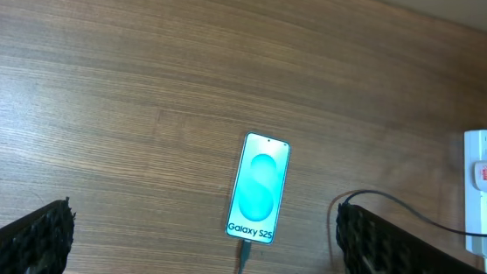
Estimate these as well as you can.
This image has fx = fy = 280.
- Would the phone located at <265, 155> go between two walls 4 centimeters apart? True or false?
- false
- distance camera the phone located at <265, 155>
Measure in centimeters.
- around 41.4 centimeters
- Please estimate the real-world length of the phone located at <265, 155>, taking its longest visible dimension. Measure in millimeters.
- around 144 millimeters
